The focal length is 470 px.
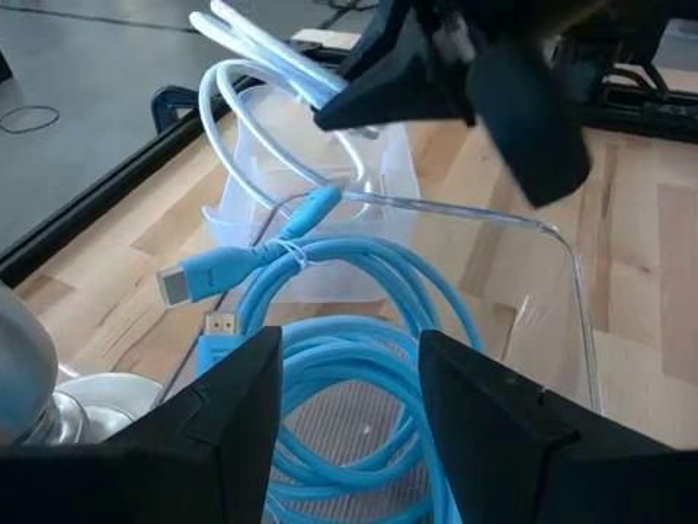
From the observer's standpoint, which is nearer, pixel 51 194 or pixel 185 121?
pixel 185 121

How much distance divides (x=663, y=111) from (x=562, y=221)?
0.684 feet

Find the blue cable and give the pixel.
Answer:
[339,363]

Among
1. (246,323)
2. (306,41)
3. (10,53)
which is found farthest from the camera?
(10,53)

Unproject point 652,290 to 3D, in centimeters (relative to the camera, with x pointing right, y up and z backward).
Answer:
(21.6, -2.1, -35.5)

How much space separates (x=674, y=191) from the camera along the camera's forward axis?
439 mm

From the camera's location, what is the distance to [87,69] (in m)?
2.891

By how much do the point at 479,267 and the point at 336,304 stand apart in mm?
115

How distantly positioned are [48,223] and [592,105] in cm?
54.7

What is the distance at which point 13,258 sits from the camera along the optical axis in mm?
354

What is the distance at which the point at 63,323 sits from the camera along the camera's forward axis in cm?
32.6

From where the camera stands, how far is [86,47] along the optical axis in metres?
3.151

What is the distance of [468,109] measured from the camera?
224 mm

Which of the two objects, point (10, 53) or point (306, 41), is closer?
point (306, 41)

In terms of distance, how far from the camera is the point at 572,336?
1.065ft

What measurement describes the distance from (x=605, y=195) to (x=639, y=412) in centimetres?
21.7

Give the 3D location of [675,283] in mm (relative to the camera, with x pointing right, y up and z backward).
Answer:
(235, -15, -360)

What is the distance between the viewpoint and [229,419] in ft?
0.208
